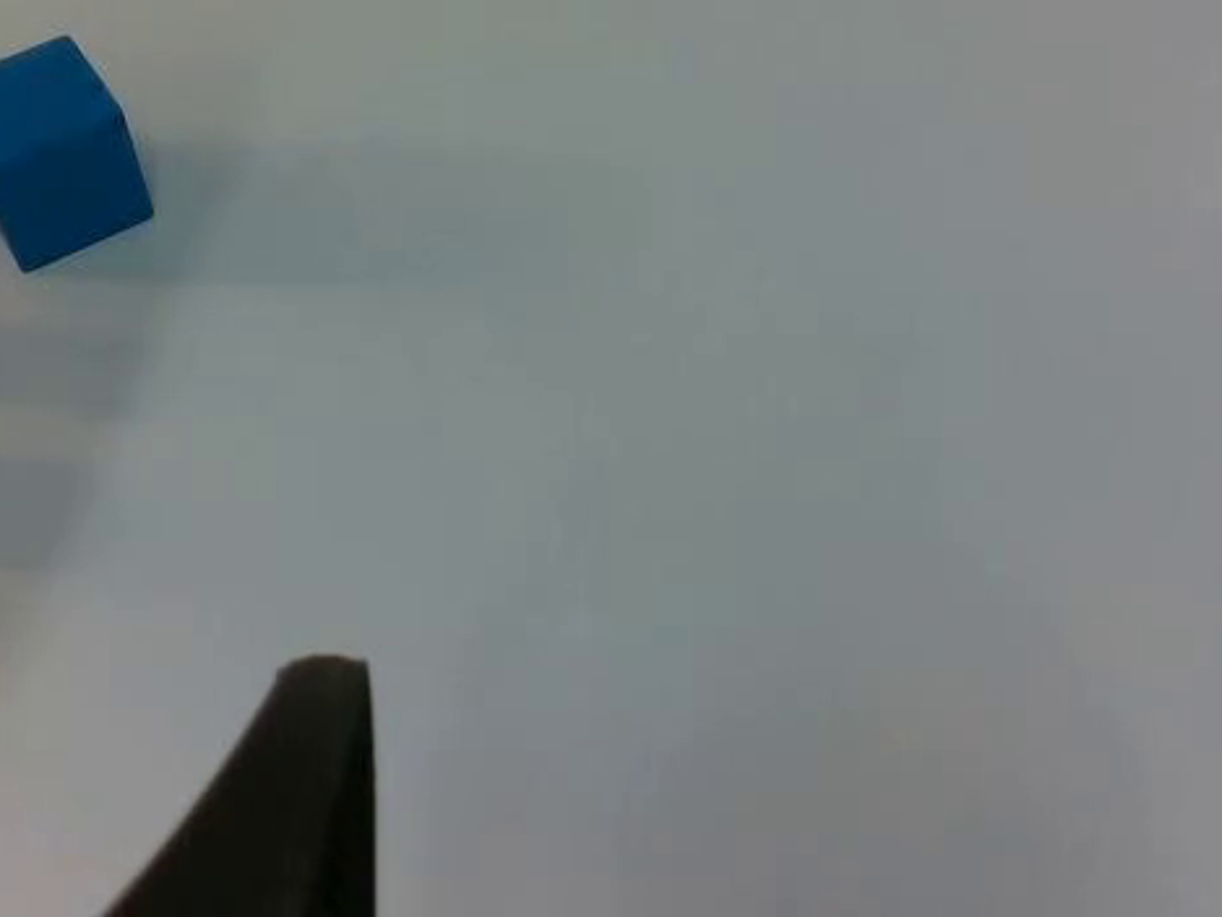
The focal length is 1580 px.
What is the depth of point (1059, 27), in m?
0.596
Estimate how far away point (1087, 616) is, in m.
0.435
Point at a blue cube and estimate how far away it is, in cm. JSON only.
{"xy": [40, 134], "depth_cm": 51.7}
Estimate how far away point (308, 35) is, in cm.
62.0
